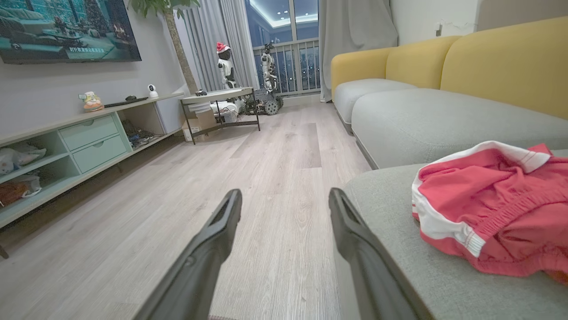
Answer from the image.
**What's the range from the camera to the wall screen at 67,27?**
5.1 feet.

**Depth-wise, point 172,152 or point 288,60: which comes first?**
Point 172,152.

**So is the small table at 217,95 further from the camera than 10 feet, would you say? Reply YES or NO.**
NO.

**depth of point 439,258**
0.9 feet.

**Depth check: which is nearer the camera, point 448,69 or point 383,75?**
Point 448,69.

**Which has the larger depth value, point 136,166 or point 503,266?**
Point 136,166.

